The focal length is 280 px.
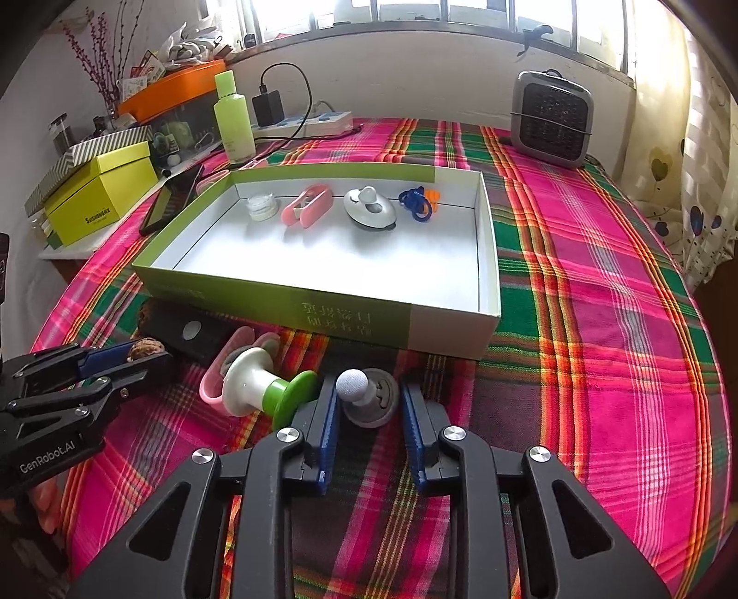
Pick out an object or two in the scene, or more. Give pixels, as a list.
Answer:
- pink clip [222,373]
- yellow box [99,198]

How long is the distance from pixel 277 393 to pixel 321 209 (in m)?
0.164

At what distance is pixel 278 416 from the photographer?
97mm

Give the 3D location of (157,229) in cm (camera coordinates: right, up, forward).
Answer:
(-25.5, 9.7, 26.6)

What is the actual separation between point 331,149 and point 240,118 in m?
0.153

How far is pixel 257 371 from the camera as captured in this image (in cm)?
11.2

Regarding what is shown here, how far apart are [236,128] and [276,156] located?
0.087 m

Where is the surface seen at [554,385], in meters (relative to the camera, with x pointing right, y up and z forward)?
(0.095, -0.039, 0.117)

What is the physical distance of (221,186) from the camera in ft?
0.776

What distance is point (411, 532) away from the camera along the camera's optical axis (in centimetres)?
8.7

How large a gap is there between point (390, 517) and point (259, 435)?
0.070m

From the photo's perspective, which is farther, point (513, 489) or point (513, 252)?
point (513, 252)

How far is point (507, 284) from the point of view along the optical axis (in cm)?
16.3

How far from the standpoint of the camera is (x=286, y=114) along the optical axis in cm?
54.1

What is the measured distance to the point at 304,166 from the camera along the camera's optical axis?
225mm

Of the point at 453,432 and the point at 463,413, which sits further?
the point at 463,413

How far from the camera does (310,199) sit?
0.219 metres
